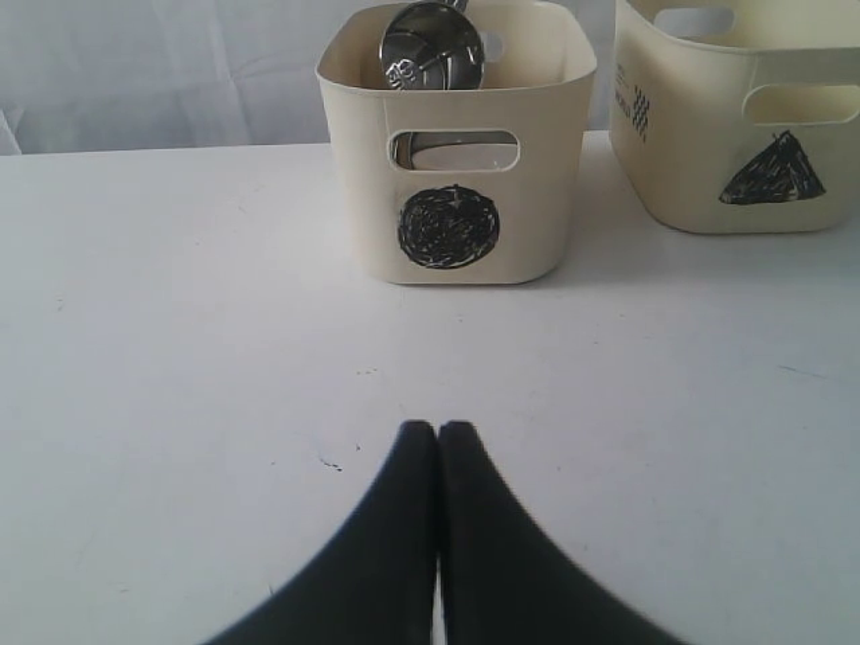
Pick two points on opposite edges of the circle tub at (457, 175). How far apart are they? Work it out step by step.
Real span ≈ 15.6 cm
Opposite edges: (332, 142), (581, 142)
Apparent span = 581 − 332 = 249 px
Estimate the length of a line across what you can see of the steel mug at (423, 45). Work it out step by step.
Real span ≈ 7.4 cm
Opposite edges: (380, 45), (483, 45)
Apparent span = 483 − 380 = 103 px
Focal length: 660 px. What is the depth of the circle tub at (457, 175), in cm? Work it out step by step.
Distance from the camera = focal length × real span ÷ apparent span = 660 × 15.6 ÷ 249 = 41.3 cm
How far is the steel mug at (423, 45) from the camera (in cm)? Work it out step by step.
Distance from the camera = focal length × real span ÷ apparent span = 660 × 7.4 ÷ 103 = 47.4 cm
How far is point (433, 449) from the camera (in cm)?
10.4
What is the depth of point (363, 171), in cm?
41.4
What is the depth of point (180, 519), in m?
0.316
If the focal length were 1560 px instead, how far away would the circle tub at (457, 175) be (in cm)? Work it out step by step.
Distance from the camera = focal length × real span ÷ apparent span = 1560 × 15.6 ÷ 249 = 97.7 cm
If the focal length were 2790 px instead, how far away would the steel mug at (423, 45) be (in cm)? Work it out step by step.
Distance from the camera = focal length × real span ÷ apparent span = 2790 × 7.4 ÷ 103 = 200.4 cm
